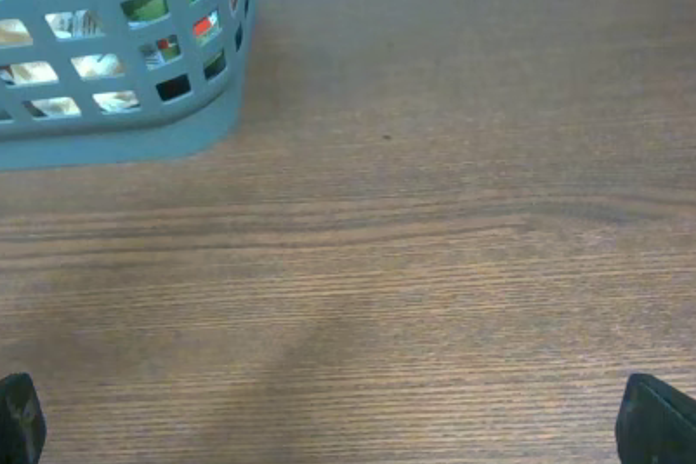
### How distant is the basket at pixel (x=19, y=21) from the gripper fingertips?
around 23 cm

